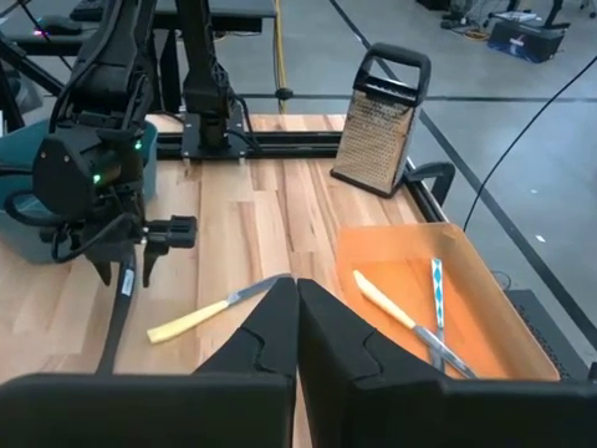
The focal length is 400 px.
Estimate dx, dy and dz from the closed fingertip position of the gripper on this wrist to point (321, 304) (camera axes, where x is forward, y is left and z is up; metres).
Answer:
(-0.021, -0.004, 0.002)

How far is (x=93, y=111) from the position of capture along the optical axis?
0.398m

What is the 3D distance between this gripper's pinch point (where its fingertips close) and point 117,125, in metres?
0.356

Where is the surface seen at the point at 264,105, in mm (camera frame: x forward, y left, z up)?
(2851, 249, 841)

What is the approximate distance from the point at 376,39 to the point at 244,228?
3.974m

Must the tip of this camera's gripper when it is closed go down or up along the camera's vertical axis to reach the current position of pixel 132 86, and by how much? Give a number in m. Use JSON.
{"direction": "up", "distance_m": 0.161}

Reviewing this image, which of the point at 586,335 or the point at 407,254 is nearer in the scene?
the point at 407,254

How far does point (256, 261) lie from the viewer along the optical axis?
60.7cm

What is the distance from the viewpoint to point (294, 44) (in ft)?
12.421

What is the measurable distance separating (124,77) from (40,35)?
89.7 centimetres

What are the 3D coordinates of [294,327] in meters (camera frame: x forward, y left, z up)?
(0.076, 0.001, -0.019)

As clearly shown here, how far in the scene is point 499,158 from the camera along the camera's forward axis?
103.26 inches

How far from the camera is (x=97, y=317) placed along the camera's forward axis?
0.503 metres

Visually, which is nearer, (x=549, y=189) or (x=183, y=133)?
(x=183, y=133)

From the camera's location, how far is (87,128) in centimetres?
37.8

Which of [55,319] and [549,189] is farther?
[549,189]

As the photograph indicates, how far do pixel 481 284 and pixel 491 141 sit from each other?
2515mm

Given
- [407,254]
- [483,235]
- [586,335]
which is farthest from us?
[483,235]

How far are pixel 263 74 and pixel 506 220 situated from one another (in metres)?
2.081

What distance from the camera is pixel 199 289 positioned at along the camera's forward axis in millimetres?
557

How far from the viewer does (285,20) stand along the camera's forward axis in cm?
429.9

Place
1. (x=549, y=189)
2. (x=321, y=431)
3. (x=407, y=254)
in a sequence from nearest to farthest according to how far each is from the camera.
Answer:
1. (x=321, y=431)
2. (x=407, y=254)
3. (x=549, y=189)

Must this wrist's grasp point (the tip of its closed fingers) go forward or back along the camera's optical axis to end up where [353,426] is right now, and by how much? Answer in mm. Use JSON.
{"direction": "back", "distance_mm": 50}

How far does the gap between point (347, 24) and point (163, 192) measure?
4.286 metres

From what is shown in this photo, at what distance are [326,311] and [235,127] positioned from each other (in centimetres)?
77.1

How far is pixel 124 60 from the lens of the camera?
39.6 cm

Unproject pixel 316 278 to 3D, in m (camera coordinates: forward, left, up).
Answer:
(0.598, -0.025, -0.080)
